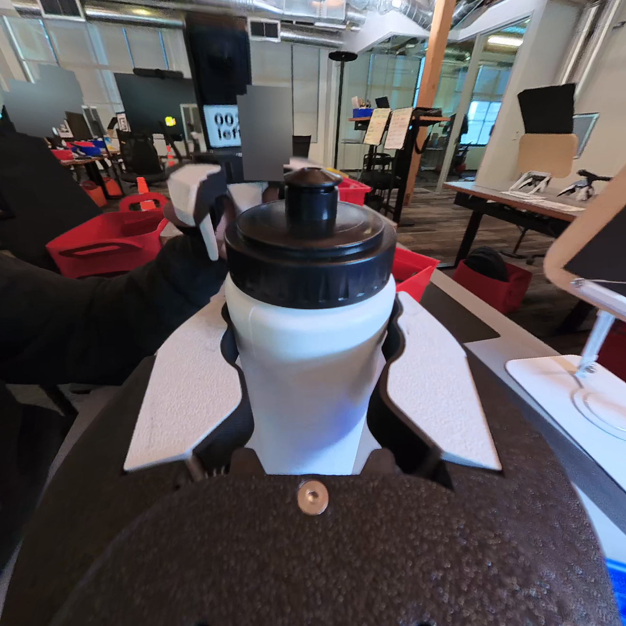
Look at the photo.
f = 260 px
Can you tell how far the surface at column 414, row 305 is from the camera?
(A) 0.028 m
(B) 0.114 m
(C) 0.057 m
(B)
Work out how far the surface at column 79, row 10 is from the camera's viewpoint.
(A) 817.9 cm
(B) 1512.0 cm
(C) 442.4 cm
(C)
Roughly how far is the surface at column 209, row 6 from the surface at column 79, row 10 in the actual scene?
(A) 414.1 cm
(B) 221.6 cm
(B)
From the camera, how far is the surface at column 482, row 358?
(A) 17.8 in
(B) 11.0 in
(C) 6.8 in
(A)
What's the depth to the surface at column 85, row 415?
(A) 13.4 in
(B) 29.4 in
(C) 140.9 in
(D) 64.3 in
(A)
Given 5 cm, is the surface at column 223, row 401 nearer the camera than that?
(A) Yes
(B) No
(B)
